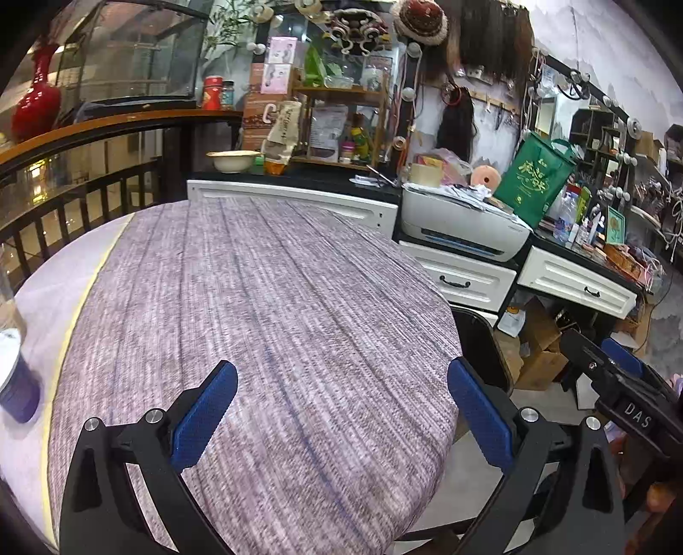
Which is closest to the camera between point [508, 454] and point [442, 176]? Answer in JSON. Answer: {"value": "point [508, 454]"}
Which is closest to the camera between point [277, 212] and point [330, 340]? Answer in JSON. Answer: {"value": "point [330, 340]"}
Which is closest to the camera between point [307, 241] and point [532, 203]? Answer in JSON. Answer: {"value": "point [307, 241]"}
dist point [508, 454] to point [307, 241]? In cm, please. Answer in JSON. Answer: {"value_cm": 43.4}
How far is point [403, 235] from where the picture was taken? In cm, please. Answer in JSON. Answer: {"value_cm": 79.1}
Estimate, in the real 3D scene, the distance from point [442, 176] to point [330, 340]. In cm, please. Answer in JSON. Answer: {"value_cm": 71.8}
